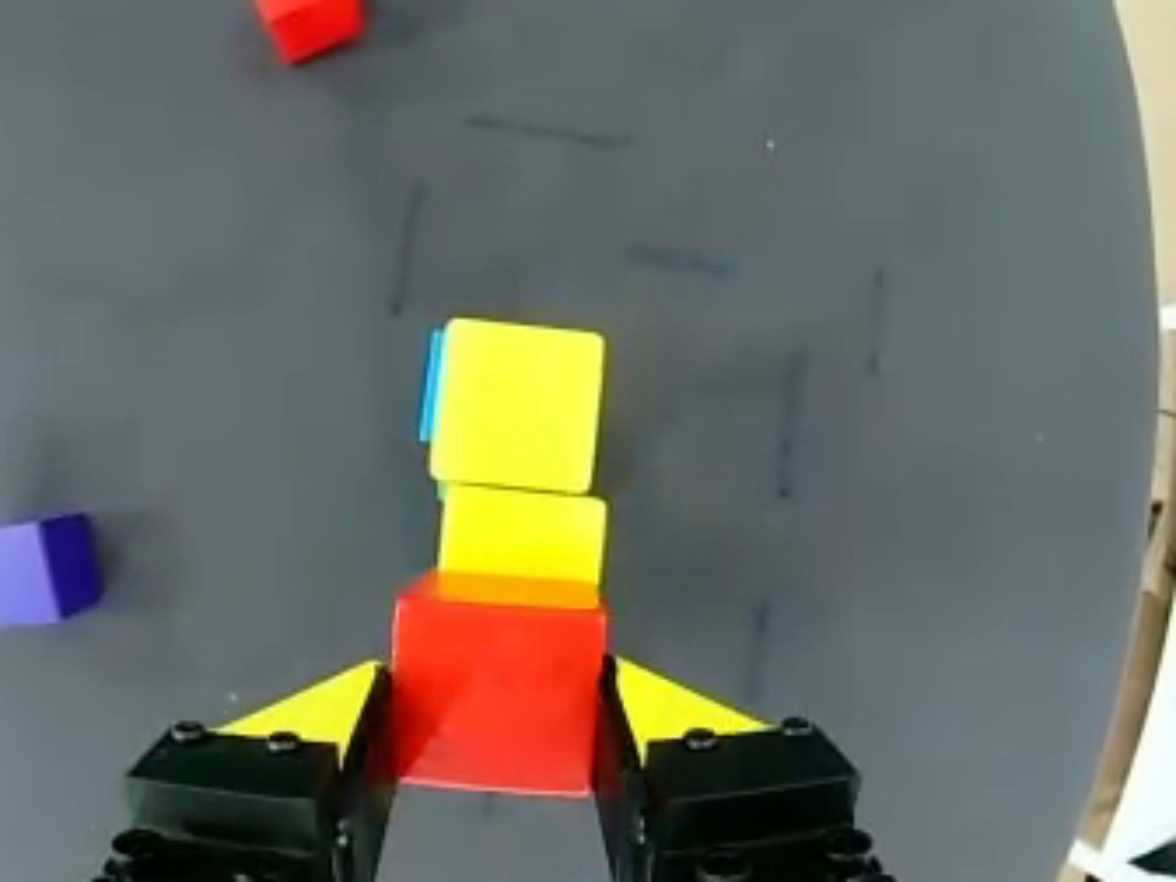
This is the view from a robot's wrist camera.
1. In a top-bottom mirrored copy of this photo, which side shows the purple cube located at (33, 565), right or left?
left
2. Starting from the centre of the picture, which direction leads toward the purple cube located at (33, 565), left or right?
left
